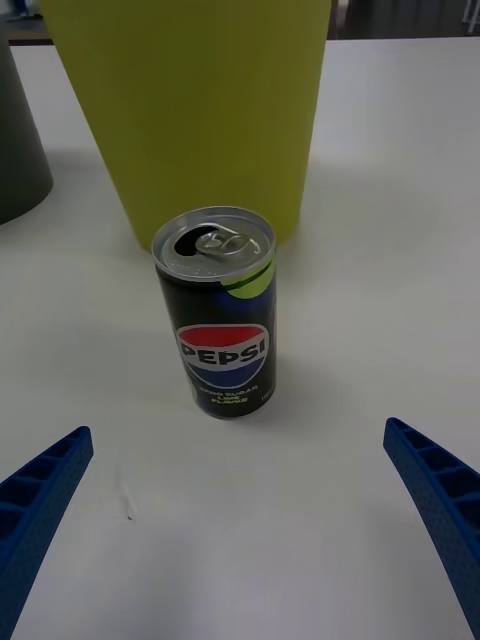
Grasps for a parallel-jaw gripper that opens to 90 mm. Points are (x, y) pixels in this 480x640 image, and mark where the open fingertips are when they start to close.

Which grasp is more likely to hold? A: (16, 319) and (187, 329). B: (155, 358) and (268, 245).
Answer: B

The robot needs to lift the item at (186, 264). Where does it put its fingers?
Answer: [[141, 302], [298, 282]]

